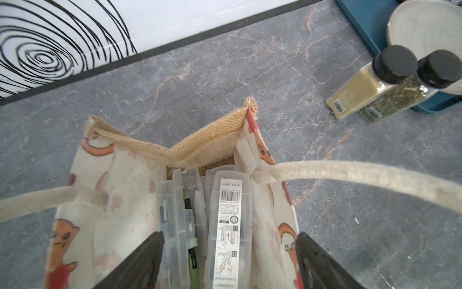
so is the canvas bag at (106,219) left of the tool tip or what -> yes
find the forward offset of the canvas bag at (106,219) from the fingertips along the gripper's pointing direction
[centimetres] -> roughly 3.0 cm
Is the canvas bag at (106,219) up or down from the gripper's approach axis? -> down
